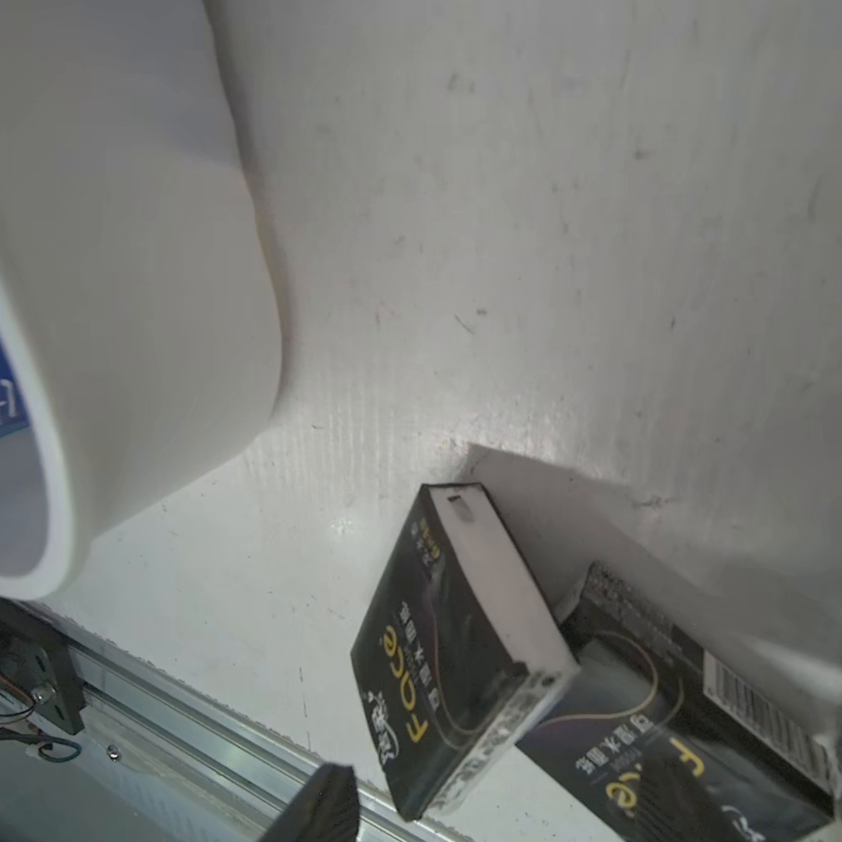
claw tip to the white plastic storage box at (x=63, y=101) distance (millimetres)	122
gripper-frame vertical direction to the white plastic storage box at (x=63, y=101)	up
